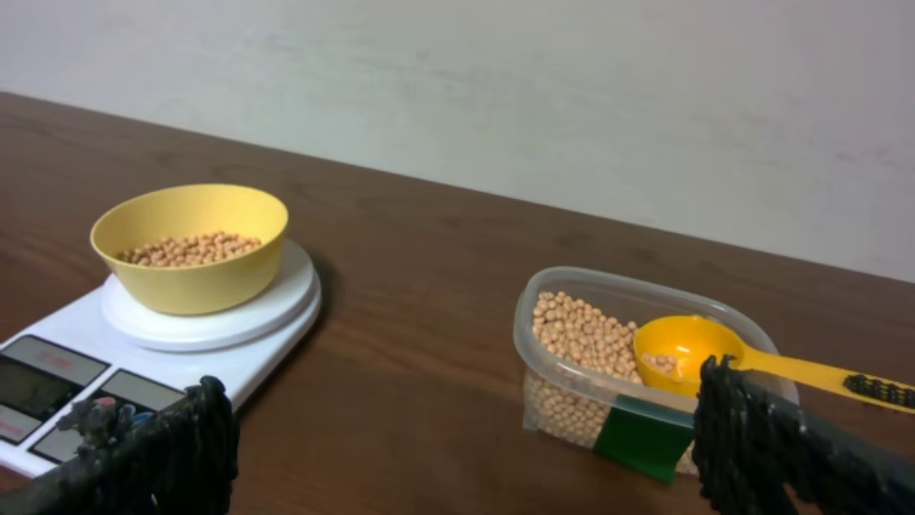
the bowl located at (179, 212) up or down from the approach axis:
down
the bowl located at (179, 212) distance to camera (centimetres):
34.3
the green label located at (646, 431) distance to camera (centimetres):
26.0
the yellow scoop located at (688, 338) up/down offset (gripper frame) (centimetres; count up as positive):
-11.1
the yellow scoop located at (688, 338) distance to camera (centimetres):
31.4
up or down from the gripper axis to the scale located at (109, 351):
down
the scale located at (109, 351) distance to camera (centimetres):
28.1
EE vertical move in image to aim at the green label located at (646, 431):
down
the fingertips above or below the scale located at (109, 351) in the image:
below
